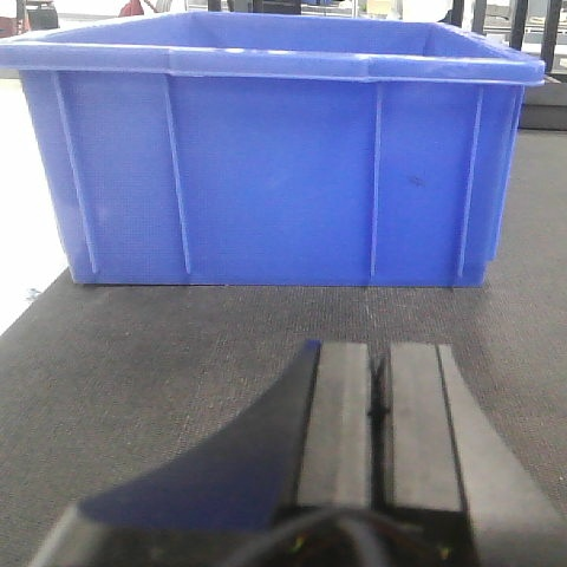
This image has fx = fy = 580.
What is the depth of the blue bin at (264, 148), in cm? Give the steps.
Physical size ≈ 31.3 cm
Endpoints: (40, 147), (513, 150)
Size in pixels = √((513 - 40)² + (150 - 147)²) = 473 px
Depth = focal length × physical size / size in pixels = 580 × 31.3 / 473 = 38.4 cm
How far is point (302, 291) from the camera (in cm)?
43.6
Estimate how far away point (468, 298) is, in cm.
43.7
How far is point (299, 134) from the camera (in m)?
0.39
